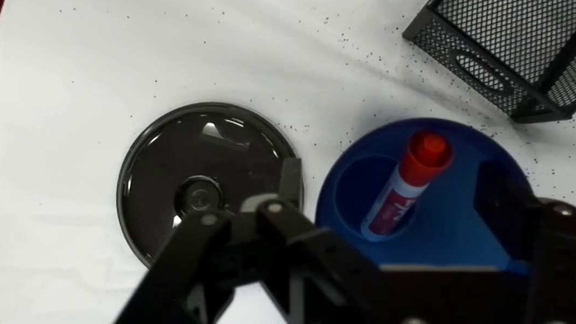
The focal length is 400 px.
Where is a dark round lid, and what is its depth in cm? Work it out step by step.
Position in the image: (204, 159)
Edges: (117, 212), (271, 124)
Apparent size = sqrt((271 - 117)^2 + (212 - 124)^2) = 177 px
Physical size ≈ 11.2 cm
Distance = focal length * physical size / apparent size = 400 * 11.2 / 177 = 25.3 cm
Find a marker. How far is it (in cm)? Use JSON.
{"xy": [429, 156], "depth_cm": 15.2}
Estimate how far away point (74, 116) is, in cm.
26.5
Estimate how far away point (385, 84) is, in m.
0.266
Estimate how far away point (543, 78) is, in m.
0.269
